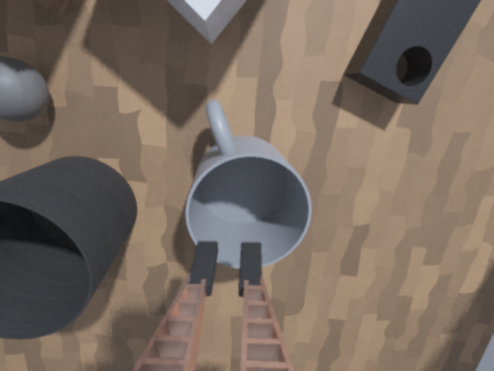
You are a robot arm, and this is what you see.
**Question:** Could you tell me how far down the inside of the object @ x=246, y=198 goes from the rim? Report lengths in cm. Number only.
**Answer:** 6.2

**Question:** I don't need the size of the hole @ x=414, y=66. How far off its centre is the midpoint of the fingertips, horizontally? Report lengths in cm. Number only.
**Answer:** 15.3

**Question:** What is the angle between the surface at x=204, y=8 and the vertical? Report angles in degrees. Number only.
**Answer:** 90

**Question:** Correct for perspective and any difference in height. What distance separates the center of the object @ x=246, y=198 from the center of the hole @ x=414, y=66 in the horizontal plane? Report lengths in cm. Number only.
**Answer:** 14.3

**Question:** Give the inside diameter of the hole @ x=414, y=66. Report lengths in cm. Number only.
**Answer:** 2.5

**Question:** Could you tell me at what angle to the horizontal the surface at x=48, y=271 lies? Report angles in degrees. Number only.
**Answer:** 89

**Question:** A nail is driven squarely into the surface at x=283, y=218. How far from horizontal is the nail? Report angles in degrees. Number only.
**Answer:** 0

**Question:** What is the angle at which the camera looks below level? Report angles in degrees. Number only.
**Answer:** 70

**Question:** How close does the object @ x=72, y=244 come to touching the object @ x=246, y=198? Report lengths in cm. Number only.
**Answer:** 4.9

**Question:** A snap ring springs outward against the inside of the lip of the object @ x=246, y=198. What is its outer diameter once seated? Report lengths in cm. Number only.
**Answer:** 7.4

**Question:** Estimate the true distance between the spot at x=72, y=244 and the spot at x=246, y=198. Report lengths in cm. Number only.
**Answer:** 15.2

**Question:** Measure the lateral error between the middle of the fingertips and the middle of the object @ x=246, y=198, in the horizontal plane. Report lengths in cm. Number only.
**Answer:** 1.3

